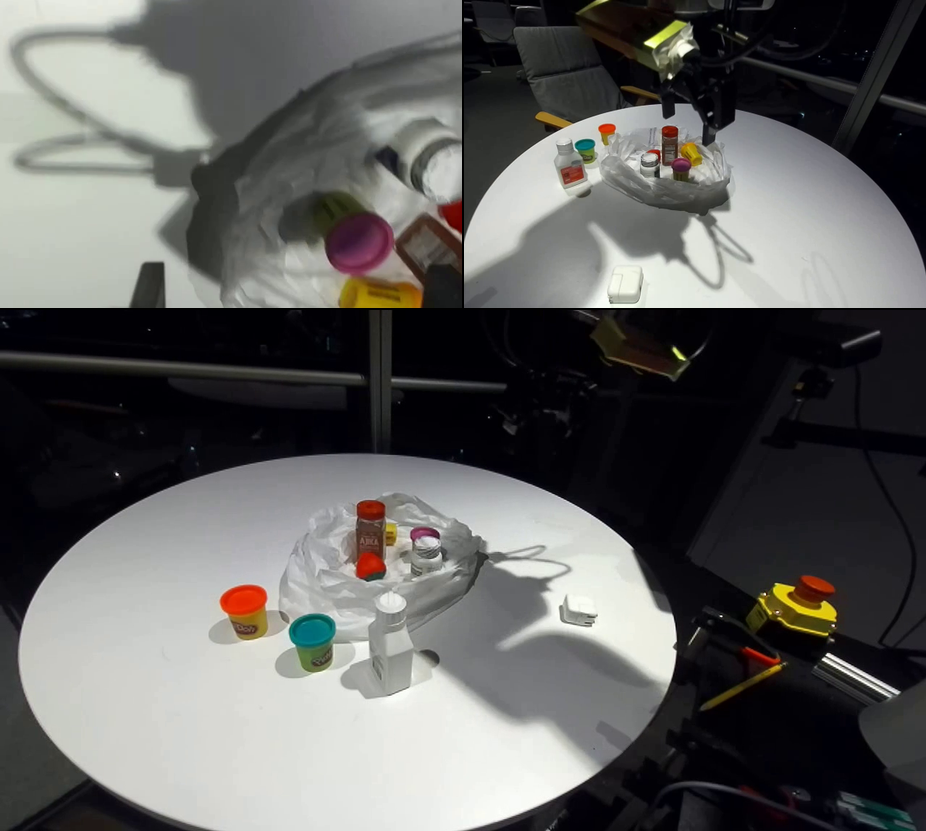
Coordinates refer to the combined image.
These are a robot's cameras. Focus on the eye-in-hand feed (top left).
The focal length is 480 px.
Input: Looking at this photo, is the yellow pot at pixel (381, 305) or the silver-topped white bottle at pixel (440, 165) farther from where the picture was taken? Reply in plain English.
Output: Between the yellow pot at pixel (381, 305) and the silver-topped white bottle at pixel (440, 165), the one lying at greater depth is the yellow pot.
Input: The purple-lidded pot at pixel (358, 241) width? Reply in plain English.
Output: The real width of the purple-lidded pot at pixel (358, 241) is roughly 5.1 cm.
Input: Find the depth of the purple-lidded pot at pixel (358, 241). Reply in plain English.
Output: The purple-lidded pot at pixel (358, 241) is at a depth of 35.7 cm.
